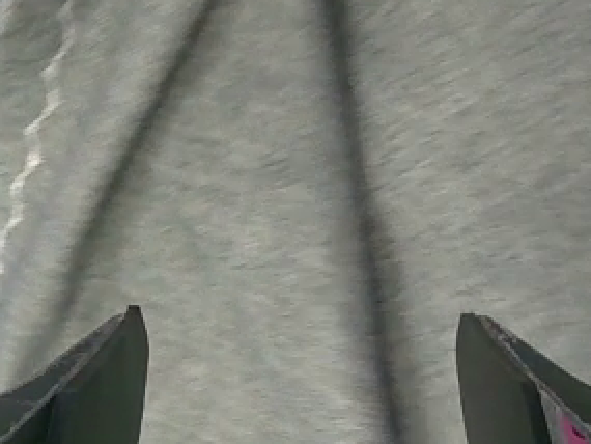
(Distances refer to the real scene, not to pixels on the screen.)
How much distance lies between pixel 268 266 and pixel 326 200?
0.030 meters

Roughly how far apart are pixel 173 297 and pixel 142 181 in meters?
0.041

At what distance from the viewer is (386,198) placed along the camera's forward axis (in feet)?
0.773

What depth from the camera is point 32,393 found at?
0.345 feet

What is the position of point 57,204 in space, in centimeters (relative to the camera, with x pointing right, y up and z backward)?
(-8.6, 0.6, -29.3)

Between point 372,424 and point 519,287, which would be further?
point 372,424

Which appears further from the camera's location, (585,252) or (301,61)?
(301,61)

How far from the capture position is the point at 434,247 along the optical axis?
0.757 feet

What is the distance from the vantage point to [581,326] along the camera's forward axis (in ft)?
0.704

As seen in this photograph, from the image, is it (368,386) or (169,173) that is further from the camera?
(169,173)

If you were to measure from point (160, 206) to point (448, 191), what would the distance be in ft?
0.326

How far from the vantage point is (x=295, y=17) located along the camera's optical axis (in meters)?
0.243

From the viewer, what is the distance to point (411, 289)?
235 mm

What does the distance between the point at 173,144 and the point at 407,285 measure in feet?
0.298

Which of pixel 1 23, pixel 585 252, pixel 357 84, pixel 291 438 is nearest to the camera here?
pixel 585 252

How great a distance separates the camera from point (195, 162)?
26.4cm

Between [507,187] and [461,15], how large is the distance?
0.049 m

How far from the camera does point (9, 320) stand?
12.20 inches

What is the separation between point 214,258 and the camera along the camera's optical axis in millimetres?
265

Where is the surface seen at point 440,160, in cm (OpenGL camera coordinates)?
(4.1, 1.7, -22.7)

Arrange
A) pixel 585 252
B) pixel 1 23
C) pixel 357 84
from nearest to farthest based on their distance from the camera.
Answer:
pixel 585 252
pixel 357 84
pixel 1 23

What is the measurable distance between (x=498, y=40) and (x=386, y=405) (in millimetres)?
110

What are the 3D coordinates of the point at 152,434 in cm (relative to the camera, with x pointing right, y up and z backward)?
(-5.0, -7.4, -28.5)
